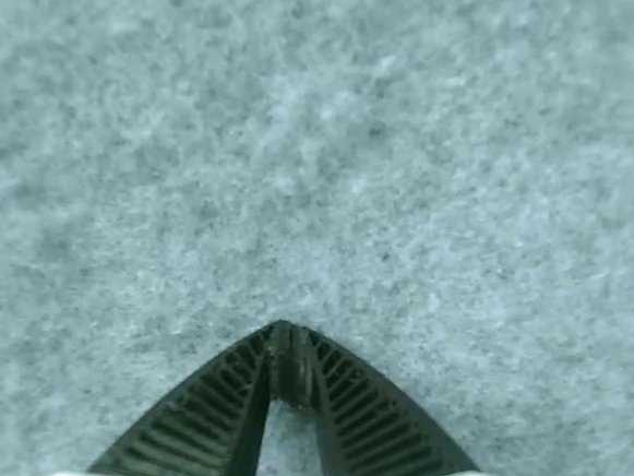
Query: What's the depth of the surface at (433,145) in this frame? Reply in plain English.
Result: The camera is separated from the surface at (433,145) by 0.101 meters.
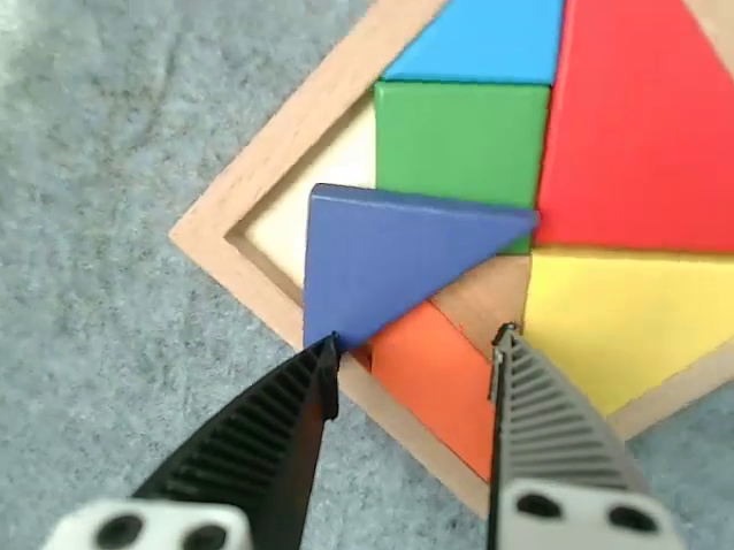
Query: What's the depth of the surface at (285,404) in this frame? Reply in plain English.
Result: The camera is separated from the surface at (285,404) by 0.105 meters.
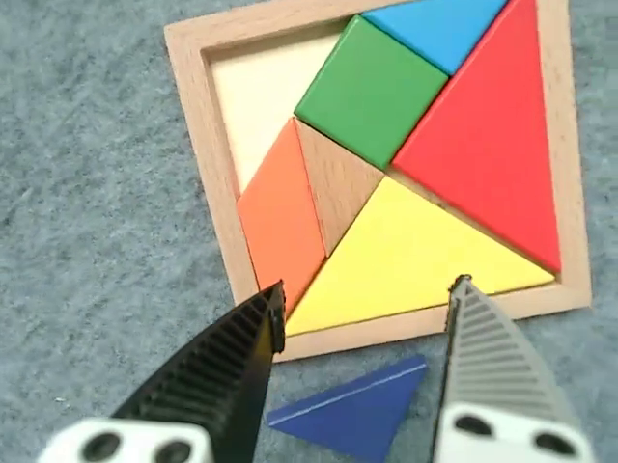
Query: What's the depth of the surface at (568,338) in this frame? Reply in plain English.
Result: The camera is separated from the surface at (568,338) by 0.158 meters.
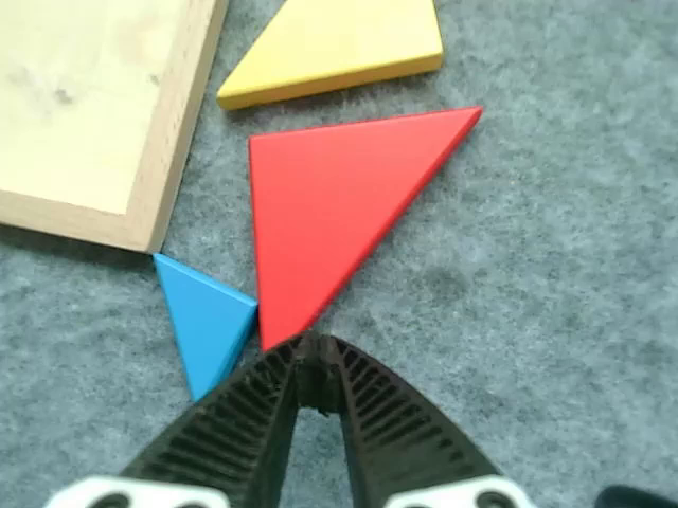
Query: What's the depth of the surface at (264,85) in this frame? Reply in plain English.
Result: The camera is separated from the surface at (264,85) by 0.135 meters.
